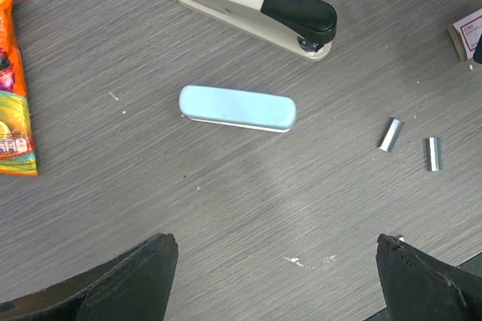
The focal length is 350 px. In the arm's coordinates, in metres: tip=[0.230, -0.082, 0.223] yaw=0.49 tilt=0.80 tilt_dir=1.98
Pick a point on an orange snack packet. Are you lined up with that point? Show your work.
Orange snack packet: at (16, 142)
Spot straight below the gripper: (258, 198)
Offset right in the picture: about -0.220 m
Offset up in the picture: about 0.054 m
Picture right, in the arm's axes = (cos(yaw), sin(yaw)) = (cos(0.49), sin(0.49)) = (0.882, 0.471)
Picture up, in the arm's axes = (-sin(yaw), cos(yaw)) = (-0.471, 0.882)
Move = offset right * picture right + offset up * picture up = -0.220 * (0.882, 0.471) + 0.054 * (-0.471, 0.882) = (-0.219, -0.056) m
Target = tip + move = (0.230, -0.082) + (-0.219, -0.056) = (0.011, -0.138) m
Distance to move = sqrt((-0.219)^2 + (-0.056)^2) = 0.226 m
Lined up (within 0.02 m)? 0.226 >= 0.02, so no
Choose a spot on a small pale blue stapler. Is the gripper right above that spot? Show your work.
Small pale blue stapler: at (248, 109)
Spot straight below the gripper: (258, 198)
Offset right in the picture: about -0.011 m
Offset up in the picture: about 0.082 m
Picture right, in the arm's axes = (cos(yaw), sin(yaw)) = (cos(0.49), sin(0.49)) = (0.882, 0.471)
Picture up, in the arm's axes = (-sin(yaw), cos(yaw)) = (-0.471, 0.882)
Move = offset right * picture right + offset up * picture up = -0.011 * (0.882, 0.471) + 0.082 * (-0.471, 0.882) = (-0.048, 0.067) m
Target = tip + move = (0.230, -0.082) + (-0.048, 0.067) = (0.182, -0.015) m
Distance to move = sqrt((-0.048)^2 + 0.067^2) = 0.082 m
Lined up (within 0.02 m)? 0.082 >= 0.02, so no
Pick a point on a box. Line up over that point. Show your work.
Box: at (464, 32)
Spot straight below the gripper: (258, 198)
Offset right in the picture: about 0.211 m
Offset up in the picture: about 0.173 m
Picture right, in the arm's axes = (cos(yaw), sin(yaw)) = (cos(0.49), sin(0.49)) = (0.882, 0.471)
Picture up, in the arm's axes = (-sin(yaw), cos(yaw)) = (-0.471, 0.882)
Move = offset right * picture right + offset up * picture up = 0.211 * (0.882, 0.471) + 0.173 * (-0.471, 0.882) = (0.105, 0.252) m
Target = tip + move = (0.230, -0.082) + (0.105, 0.252) = (0.335, 0.170) m
Distance to move = sqrt(0.105^2 + 0.252^2) = 0.273 m
Lined up already (within 0.02 m)? 0.273 >= 0.02, so no
